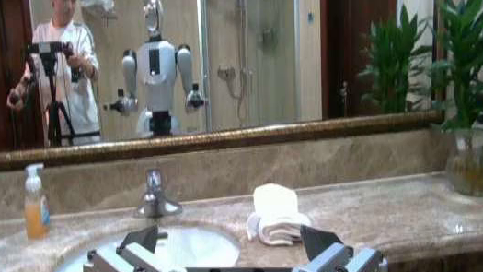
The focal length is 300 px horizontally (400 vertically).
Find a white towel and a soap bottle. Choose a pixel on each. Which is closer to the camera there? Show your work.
White towel: pixel (276, 220), depth ≈ 73.1 cm
Soap bottle: pixel (37, 214), depth ≈ 89.3 cm
Compare the depths: 73.1 < 89.3
Closer: white towel
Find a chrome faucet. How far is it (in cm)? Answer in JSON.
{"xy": [157, 205], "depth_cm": 94.6}
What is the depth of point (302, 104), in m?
2.684
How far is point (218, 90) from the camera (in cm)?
354.8
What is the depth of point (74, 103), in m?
2.084
